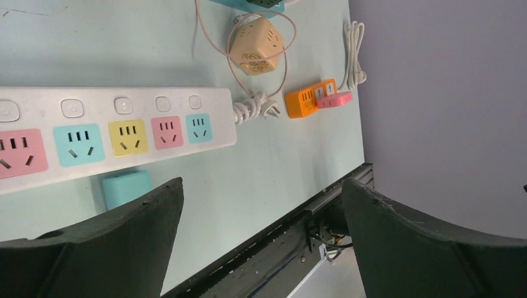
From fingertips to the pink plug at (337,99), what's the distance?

approximately 40.7 cm

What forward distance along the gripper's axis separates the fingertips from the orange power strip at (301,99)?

approximately 30.7 cm

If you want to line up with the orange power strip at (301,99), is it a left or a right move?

right

